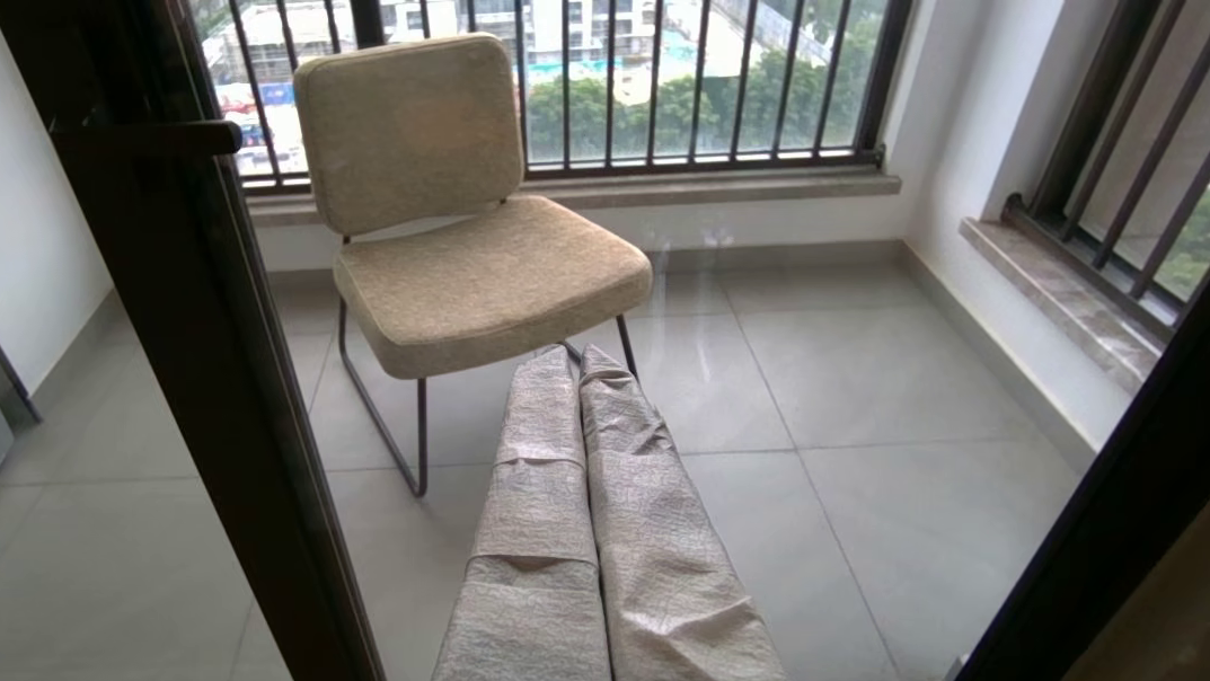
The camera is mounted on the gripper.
Query: Does the opaque beige fabric at [407, 105] exceed the width that fits between gripper fingers opened to 100 cm?
Result: No
Query: In this wrist-camera shot, is the thin dark strip to the right or the left of the opaque beige fabric at [407, 105]?
Result: Right
Query: From the thin dark strip, is the opaque beige fabric at [407, 105] down or up in the frame?
Result: Up
